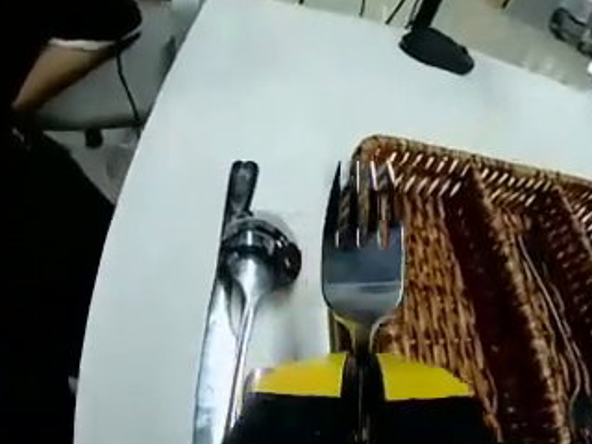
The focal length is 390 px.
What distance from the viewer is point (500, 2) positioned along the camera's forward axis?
12.080 ft

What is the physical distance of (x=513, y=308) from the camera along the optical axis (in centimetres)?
18.7

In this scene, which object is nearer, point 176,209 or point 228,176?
point 176,209

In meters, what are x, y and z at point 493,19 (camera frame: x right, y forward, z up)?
(2.072, 3.412, 2.183)

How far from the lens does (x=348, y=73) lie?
1.237 feet

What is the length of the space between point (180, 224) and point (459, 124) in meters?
0.289

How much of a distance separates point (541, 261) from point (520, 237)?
0.026 m

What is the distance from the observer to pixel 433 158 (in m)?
0.243

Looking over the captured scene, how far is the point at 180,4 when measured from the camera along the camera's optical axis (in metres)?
0.603

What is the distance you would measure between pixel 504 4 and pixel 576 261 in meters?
4.843

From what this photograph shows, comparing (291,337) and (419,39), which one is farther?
(419,39)

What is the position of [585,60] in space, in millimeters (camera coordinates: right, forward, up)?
(3655, 3678, 2048)

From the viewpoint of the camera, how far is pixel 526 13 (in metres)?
3.627

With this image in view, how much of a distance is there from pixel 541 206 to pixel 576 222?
0.137ft

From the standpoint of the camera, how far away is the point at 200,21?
0.386 meters

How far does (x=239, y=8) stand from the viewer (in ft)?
1.395

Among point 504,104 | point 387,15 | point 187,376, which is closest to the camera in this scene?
point 187,376

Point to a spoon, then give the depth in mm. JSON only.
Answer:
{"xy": [243, 276], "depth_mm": 211}

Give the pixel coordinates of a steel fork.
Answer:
[363, 246]
